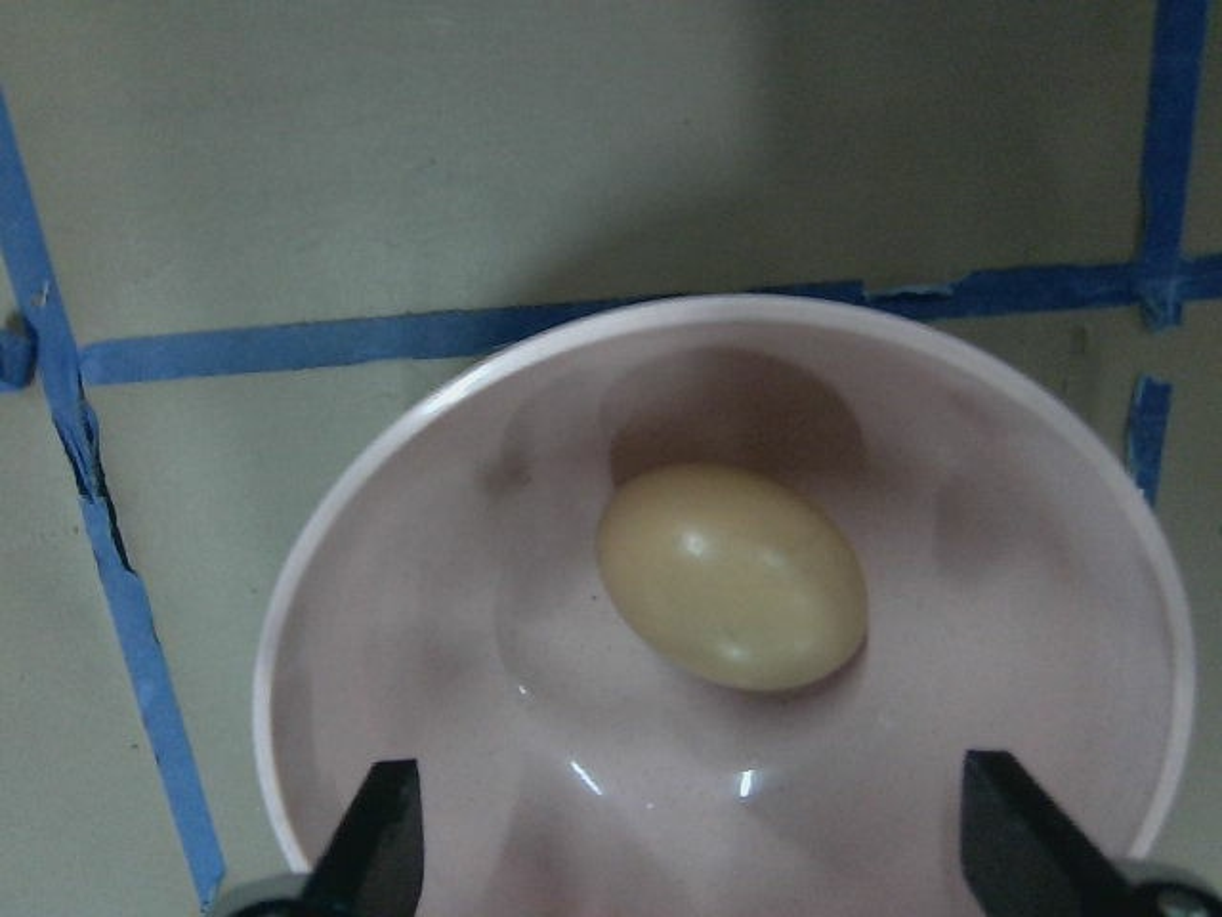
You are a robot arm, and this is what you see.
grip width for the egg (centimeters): 5.7
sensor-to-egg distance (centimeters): 16.8
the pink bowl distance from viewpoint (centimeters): 19.0
